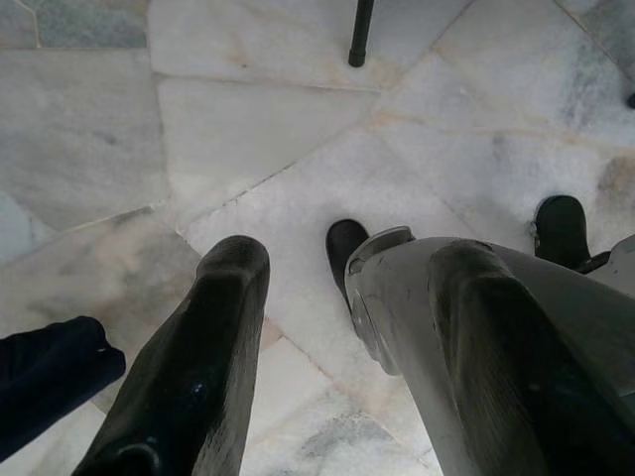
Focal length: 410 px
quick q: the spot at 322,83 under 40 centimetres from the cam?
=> No
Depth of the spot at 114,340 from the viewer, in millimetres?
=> Approximately 632 millimetres
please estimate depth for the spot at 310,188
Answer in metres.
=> Approximately 0.609 metres
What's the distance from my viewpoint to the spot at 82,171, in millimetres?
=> Approximately 613 millimetres
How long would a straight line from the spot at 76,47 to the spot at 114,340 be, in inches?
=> Approximately 17.8 inches
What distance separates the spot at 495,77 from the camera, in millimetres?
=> Approximately 595 millimetres
